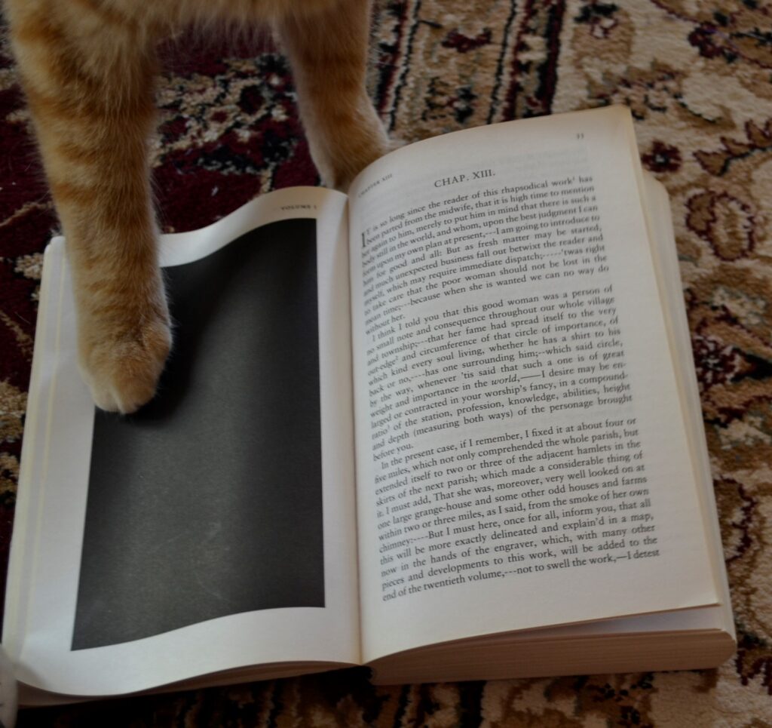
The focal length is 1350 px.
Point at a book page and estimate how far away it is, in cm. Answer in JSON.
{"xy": [516, 390], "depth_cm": 45.5}
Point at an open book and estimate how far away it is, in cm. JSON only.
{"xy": [387, 437], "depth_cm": 46.1}
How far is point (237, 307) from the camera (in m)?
0.498
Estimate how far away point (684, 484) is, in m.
0.439
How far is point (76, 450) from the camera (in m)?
0.483
